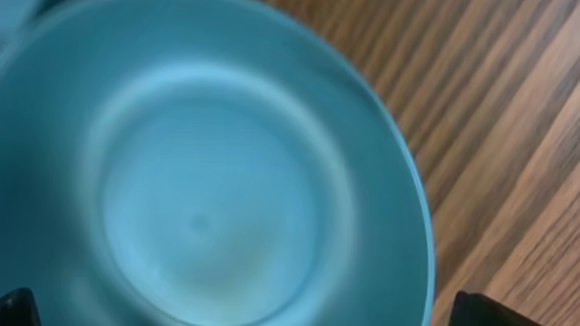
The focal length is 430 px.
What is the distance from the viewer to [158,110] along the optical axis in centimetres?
20.0

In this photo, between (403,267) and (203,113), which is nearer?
(403,267)

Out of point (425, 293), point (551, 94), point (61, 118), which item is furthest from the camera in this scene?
point (61, 118)

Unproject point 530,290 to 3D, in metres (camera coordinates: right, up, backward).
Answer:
(0.096, -0.052, -0.182)

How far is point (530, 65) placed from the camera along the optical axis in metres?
0.168

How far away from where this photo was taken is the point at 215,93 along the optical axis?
0.191 metres

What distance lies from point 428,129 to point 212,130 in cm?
9.4

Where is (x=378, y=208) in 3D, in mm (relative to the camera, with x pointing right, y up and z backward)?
(34, -18, -172)

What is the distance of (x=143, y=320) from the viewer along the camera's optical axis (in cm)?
21.8

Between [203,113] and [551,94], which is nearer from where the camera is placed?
[551,94]

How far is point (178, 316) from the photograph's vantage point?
21.8 cm

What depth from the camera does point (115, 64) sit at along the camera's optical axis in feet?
0.604

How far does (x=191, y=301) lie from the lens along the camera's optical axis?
215 millimetres

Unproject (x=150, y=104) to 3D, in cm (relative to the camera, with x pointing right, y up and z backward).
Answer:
(-6.7, 2.8, -20.0)

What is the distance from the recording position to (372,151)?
16.1cm

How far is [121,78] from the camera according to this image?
19.2 centimetres

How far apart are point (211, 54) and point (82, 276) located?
0.132 m

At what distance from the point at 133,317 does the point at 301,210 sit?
107 mm

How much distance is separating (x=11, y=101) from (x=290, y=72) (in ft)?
0.398

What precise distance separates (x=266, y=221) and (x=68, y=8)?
121mm

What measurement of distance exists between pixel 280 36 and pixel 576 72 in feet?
0.362

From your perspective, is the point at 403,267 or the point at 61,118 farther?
the point at 61,118

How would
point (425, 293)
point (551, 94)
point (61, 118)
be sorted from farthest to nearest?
1. point (61, 118)
2. point (551, 94)
3. point (425, 293)
